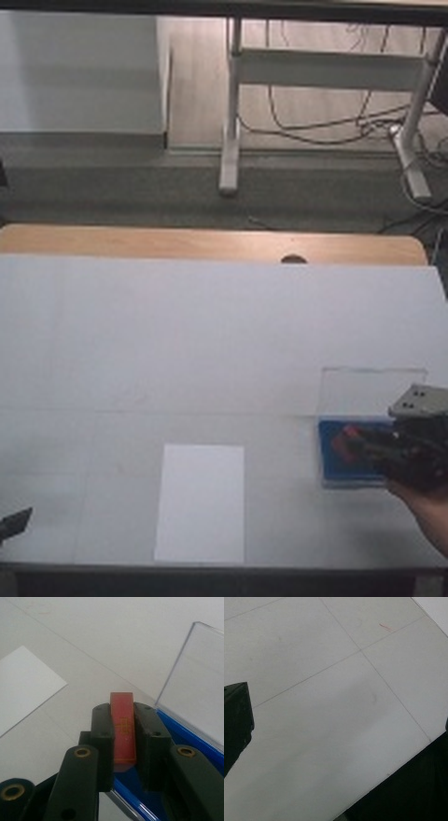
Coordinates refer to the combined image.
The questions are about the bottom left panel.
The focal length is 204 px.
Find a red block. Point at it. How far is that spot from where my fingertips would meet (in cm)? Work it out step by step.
Where the fingertips would meet: pixel (119, 720), depth ≈ 11.2 cm
Red block: pixel (123, 730), depth ≈ 9.3 cm
Ahead = object depth − fingertip depth = 9.3 − 11.2 = -1.9 cm
Right of the fingertips ≈ 0.1 cm
Down from the fingertips ≈ 0.3 cm
Straight-line distance = √(ahead² + right² + down²) = √((-1.9)² + 0.1² + 0.3²) = 1.9 cm
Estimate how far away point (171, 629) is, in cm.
27.7
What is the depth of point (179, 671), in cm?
23.6
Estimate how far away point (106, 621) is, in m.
0.298
